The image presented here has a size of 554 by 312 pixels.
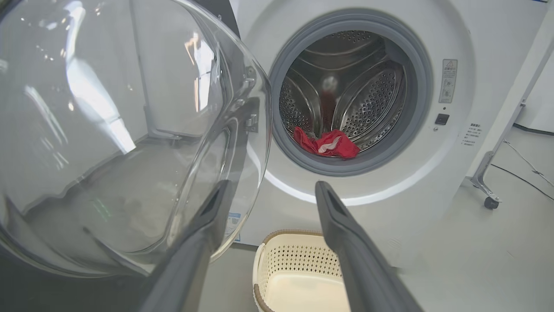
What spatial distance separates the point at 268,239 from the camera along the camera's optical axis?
48.6cm

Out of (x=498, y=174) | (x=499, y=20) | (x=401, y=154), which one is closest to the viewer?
(x=499, y=20)

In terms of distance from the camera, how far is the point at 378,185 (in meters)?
0.479

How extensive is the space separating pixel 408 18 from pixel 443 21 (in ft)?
0.179

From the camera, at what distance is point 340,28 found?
1.174 feet

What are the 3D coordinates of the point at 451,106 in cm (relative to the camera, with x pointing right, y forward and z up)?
(32.9, 38.3, 9.0)

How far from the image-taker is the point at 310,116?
0.765 meters

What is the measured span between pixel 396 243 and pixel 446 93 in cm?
37.1

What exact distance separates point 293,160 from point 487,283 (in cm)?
68.4

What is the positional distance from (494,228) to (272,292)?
0.926 m

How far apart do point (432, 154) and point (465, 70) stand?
16.5 centimetres

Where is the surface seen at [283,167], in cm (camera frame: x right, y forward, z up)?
(1.8, 49.5, -3.2)

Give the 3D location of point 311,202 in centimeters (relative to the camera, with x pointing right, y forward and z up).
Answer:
(8.4, 50.2, -11.4)

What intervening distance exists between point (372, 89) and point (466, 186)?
89.3 centimetres

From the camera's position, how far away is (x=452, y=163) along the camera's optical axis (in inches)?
16.35

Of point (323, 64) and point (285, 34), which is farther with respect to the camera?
point (323, 64)

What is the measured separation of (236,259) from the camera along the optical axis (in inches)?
23.20

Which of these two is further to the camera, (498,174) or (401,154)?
(498,174)

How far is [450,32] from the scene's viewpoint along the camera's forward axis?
33.0cm

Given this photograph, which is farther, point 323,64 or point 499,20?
point 323,64

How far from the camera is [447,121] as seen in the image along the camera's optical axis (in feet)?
1.301

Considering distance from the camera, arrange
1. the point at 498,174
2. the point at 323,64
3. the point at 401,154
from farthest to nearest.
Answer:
the point at 498,174, the point at 323,64, the point at 401,154

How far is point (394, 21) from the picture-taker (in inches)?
13.33
